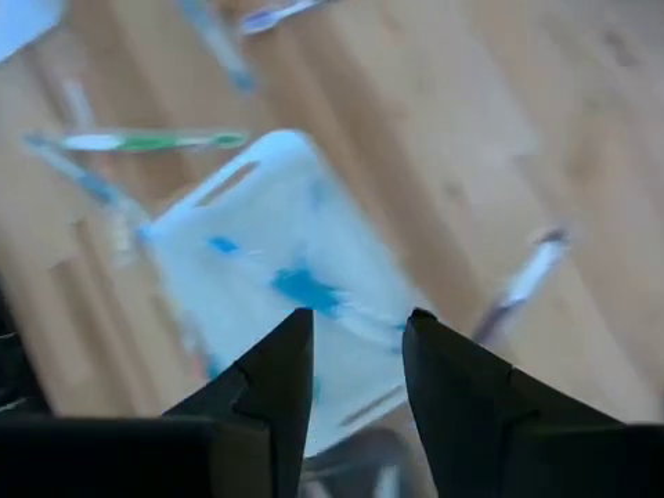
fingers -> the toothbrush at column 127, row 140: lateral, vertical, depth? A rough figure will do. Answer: It needs 187 mm to the left, 7 mm up and 328 mm forward.
